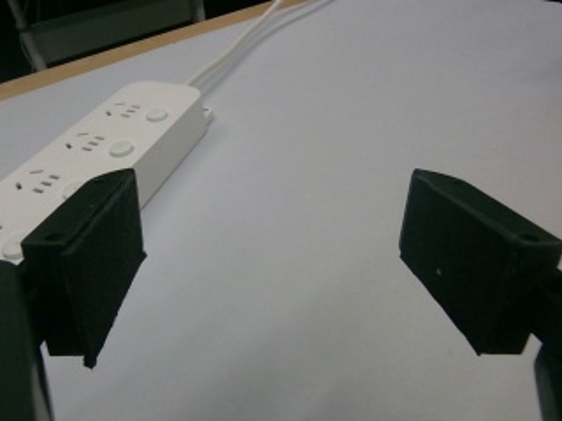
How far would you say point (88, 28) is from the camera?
5.690ft

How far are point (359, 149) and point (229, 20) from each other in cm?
34.1

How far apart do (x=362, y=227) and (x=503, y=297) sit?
0.456ft

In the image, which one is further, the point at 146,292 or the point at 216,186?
the point at 216,186

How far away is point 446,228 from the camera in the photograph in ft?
0.31

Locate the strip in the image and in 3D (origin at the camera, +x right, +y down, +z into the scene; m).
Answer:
(62, 167), at (-0.130, -0.026, 0.215)

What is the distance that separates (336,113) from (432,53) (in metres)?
0.15

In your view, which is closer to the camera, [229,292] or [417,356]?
[417,356]

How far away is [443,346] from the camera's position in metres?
0.16

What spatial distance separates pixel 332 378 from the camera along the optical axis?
155 mm

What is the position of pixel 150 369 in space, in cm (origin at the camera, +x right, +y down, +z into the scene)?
(-5.6, 6.8, 15.7)

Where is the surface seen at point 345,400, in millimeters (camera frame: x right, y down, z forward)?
(24, 73, 148)

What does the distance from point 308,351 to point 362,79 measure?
0.27m

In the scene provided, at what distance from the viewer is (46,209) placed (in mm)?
188

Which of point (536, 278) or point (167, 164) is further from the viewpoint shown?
point (167, 164)

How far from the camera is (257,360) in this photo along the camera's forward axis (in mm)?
160

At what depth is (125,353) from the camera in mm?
163

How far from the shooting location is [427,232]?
0.10 metres
